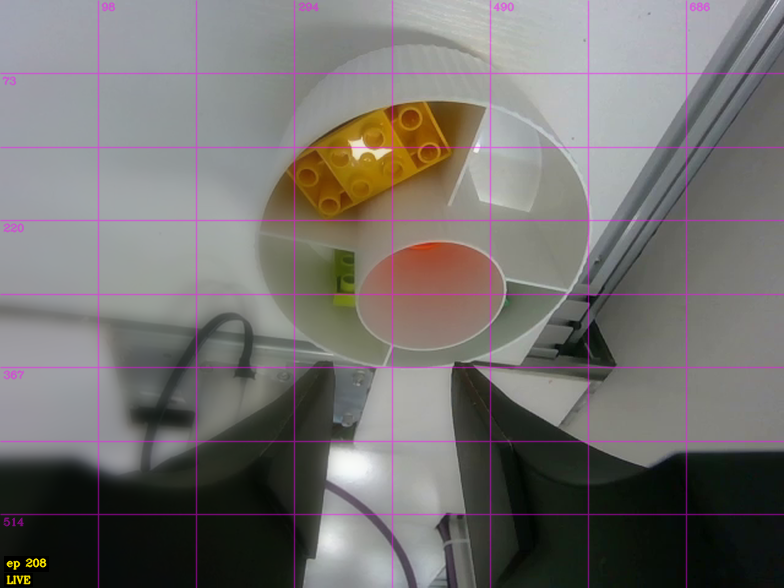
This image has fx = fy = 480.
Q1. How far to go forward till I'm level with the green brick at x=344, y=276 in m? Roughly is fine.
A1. 0.10 meters

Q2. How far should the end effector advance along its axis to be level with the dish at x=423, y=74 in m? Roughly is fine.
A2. 0.10 meters

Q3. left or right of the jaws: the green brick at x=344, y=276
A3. left

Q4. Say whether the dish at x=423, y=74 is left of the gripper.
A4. nope

